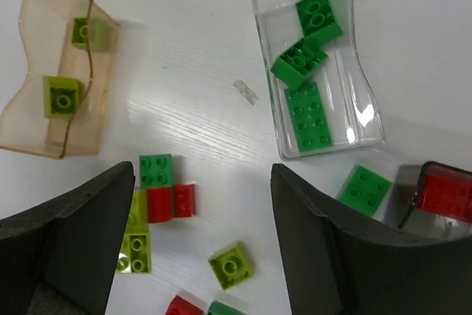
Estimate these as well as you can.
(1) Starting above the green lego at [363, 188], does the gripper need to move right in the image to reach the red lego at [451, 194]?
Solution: Yes.
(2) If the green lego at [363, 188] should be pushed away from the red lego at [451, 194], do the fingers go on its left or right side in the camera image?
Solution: Right.
